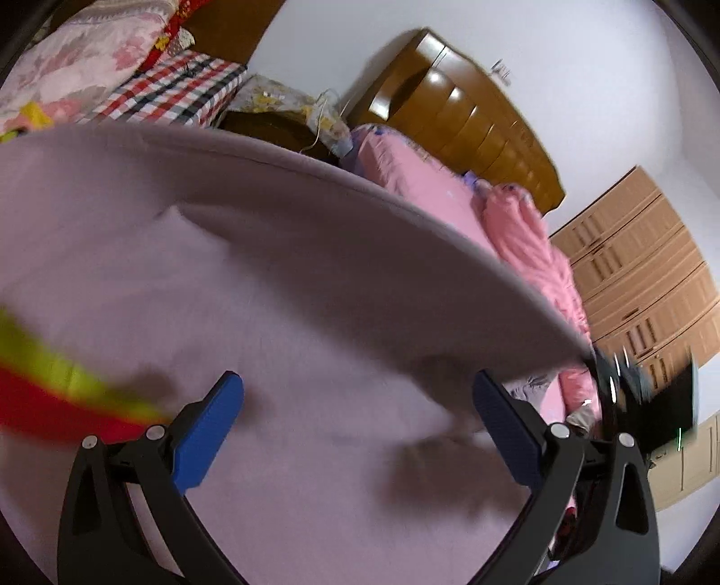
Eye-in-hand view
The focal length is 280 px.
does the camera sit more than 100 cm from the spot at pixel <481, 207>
yes

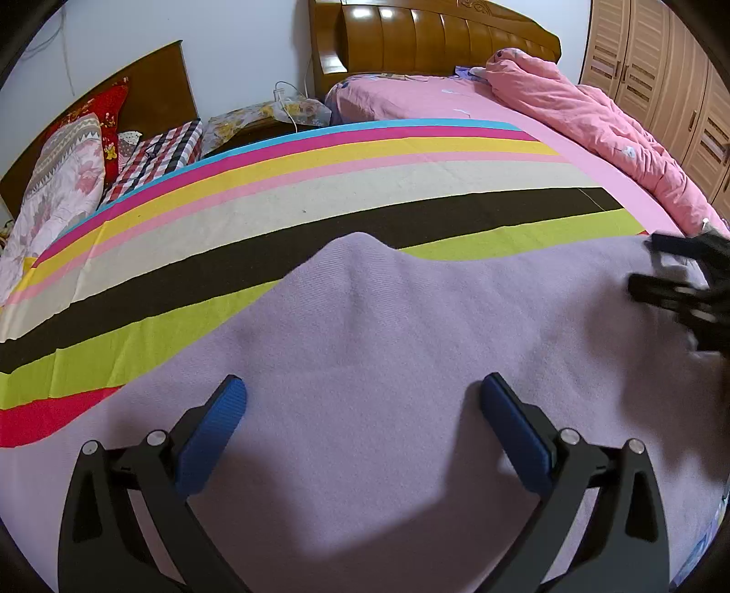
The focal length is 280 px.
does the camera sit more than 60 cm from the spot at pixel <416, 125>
no

